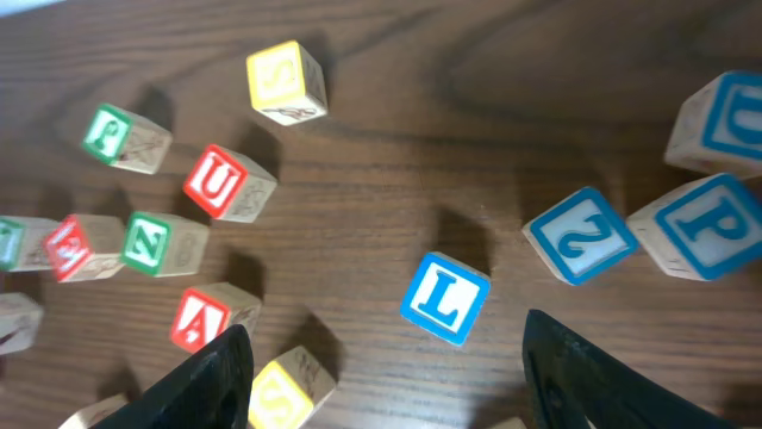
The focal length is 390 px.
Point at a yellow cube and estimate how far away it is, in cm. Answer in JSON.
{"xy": [294, 385], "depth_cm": 17.8}
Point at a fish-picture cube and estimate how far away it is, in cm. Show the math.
Pixel: (580, 237)
Edges: (544, 261), (616, 214)
Size in the image = sqrt((616 - 544)**2 + (261 - 214)**2) = 86 px
Physical size ~ 3.2 cm
Depth = focal length * physical size / size in the image = 390 * 3.2 / 86 = 14.5 cm
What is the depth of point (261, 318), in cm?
21.9
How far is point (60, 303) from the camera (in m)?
0.26
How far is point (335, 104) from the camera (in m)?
0.22
